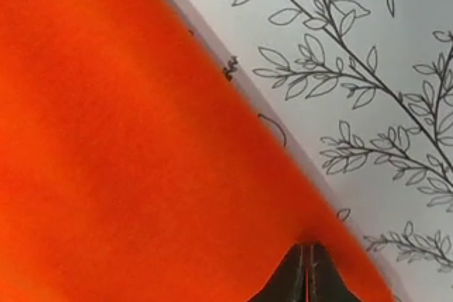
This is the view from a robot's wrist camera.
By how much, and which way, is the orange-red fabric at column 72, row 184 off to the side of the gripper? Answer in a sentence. My estimate is 2.6 inches left.
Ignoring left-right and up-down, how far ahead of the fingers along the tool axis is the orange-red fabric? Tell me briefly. Estimated 0.7 inches.
